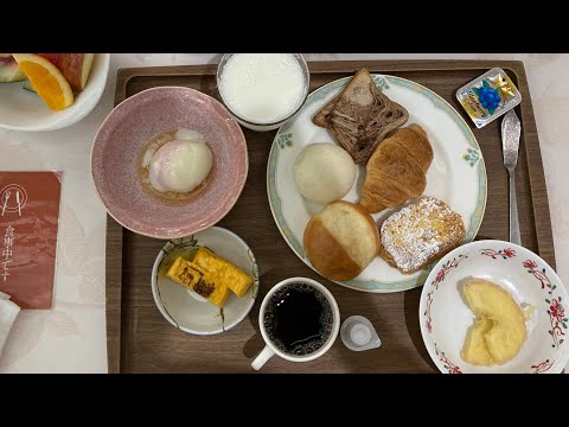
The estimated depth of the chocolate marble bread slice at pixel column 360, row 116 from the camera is 0.767 meters.
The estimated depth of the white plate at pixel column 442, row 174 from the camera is 0.778 meters.
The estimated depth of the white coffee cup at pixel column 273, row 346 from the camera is 0.692 meters.
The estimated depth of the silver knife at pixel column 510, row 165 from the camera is 0.778 meters.
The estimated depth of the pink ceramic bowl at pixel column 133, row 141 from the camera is 0.723 meters.
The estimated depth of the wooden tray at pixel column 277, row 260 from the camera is 0.754 meters.
